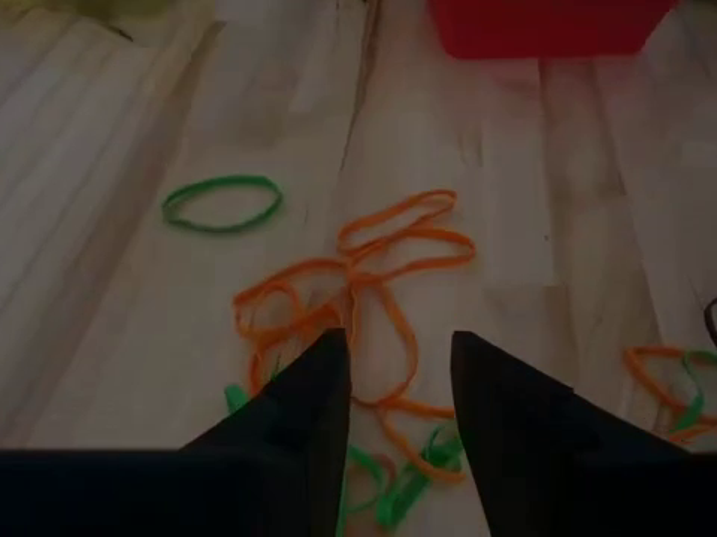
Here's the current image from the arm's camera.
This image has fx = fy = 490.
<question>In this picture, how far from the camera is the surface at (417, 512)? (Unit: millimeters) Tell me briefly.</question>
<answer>The range from the camera to the surface at (417, 512) is 202 mm.</answer>
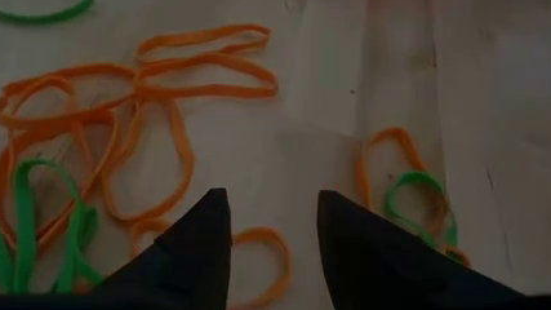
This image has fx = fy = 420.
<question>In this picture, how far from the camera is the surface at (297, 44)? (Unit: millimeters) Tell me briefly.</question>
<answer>The range from the camera to the surface at (297, 44) is 258 mm.</answer>
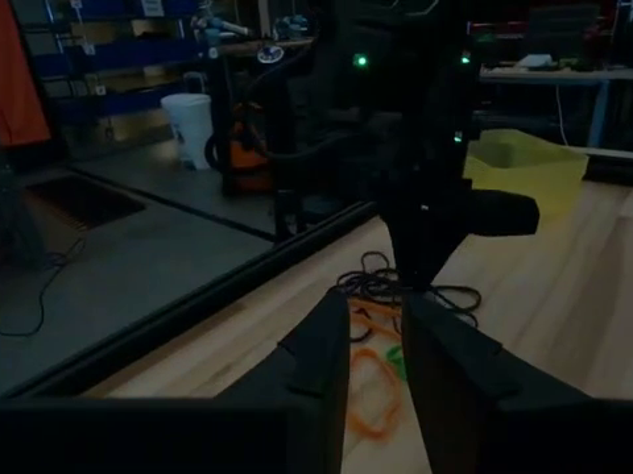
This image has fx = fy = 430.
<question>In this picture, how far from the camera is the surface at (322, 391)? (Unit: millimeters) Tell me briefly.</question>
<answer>The range from the camera to the surface at (322, 391) is 60 mm.</answer>
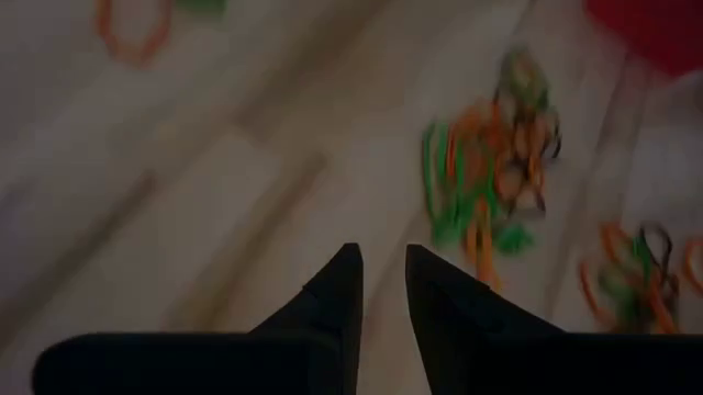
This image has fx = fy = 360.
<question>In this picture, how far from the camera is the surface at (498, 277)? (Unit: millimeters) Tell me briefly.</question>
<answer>The range from the camera to the surface at (498, 277) is 265 mm.</answer>
